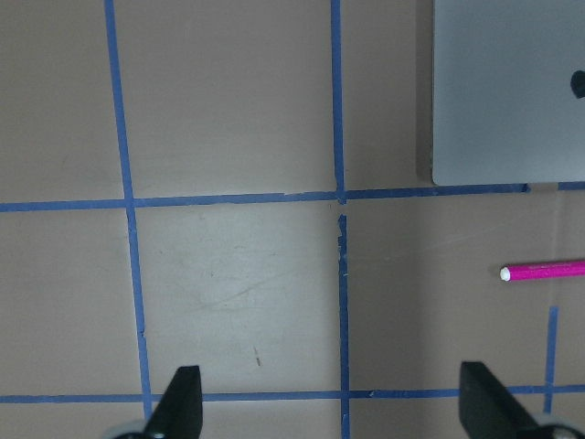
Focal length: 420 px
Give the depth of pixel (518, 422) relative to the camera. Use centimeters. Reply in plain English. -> From the lens, pixel (518, 422) is about 11.0 centimeters away.
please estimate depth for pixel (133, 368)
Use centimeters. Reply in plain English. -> Relative to the camera, pixel (133, 368) sits at a depth of 51.6 centimeters.
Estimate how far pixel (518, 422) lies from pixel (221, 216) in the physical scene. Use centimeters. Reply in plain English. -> The vector from pixel (221, 216) to pixel (518, 422) has a length of 40.4 centimeters.
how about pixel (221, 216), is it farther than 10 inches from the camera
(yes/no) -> yes
